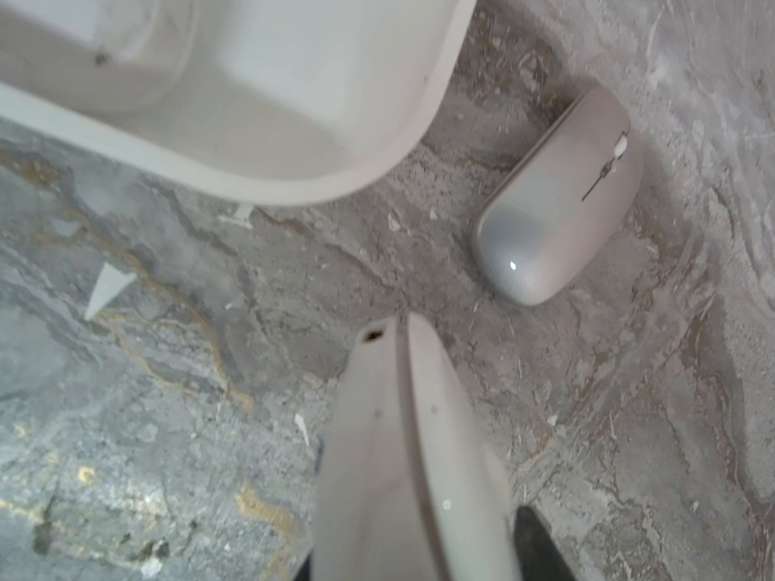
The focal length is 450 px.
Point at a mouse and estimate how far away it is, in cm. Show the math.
Location: (556, 207)
Opposite edges: (491, 284), (629, 126)
Size in pixels = √((629 - 491)² + (284 - 126)²) = 210 px
Physical size ≈ 10.3 cm
Distance from the camera = focal length · physical size / size in pixels = 450 · 10.3 / 210 = 22.1 cm
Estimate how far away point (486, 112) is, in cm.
21.5
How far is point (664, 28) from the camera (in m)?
0.264
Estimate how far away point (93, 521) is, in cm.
15.6
